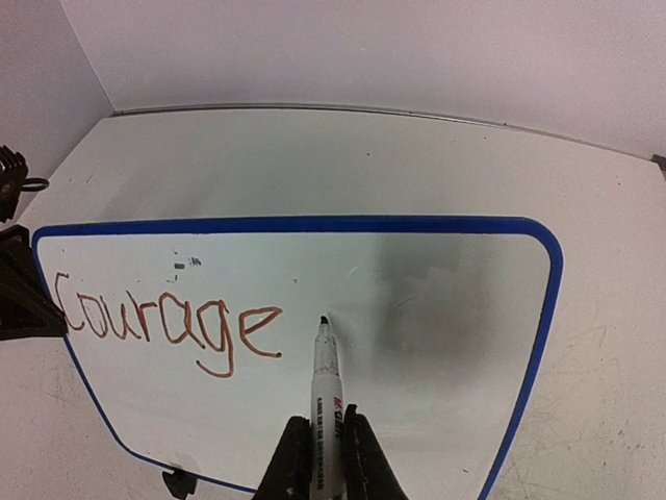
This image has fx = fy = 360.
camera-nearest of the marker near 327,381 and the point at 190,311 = the marker near 327,381
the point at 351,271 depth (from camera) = 14.3 centimeters
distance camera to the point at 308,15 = 45.6 centimeters
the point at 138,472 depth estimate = 26.3 centimeters
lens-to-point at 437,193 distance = 40.8 centimeters
